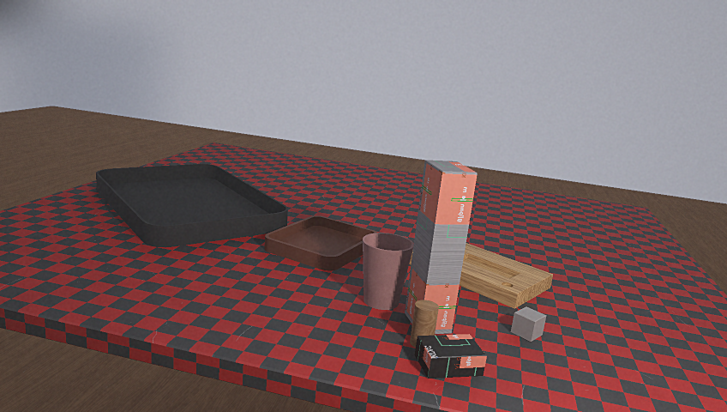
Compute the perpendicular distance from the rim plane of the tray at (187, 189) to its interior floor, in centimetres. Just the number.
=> 3.1
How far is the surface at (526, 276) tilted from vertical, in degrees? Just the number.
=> 90
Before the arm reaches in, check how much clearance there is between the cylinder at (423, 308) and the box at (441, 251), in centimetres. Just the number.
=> 0.5
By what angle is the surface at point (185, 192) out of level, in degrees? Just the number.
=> 0
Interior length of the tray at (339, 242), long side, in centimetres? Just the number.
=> 14.9
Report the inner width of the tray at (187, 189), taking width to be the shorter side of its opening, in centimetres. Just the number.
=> 24.4
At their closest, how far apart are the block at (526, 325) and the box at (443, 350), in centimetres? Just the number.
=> 9.1
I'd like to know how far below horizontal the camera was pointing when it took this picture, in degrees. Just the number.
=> 17
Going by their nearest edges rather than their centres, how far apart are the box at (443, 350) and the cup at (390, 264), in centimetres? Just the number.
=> 10.8
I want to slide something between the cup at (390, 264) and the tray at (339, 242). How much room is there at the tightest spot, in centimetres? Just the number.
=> 8.7
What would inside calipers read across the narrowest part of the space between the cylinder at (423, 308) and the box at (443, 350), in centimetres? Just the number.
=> 1.2
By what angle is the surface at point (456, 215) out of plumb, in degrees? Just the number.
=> 0
